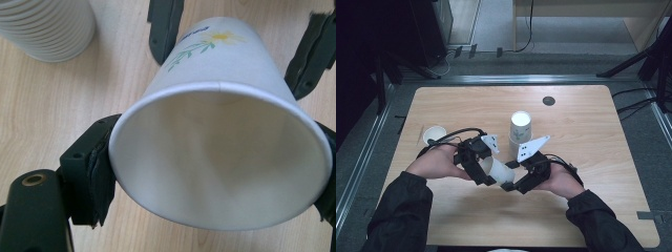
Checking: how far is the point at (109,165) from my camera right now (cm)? 8.2 cm.
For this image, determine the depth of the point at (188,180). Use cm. 9.8 cm.
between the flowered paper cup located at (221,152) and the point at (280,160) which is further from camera The flowered paper cup located at (221,152).
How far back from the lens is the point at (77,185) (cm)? 7.0 cm.
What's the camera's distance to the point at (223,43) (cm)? 7.6 cm.
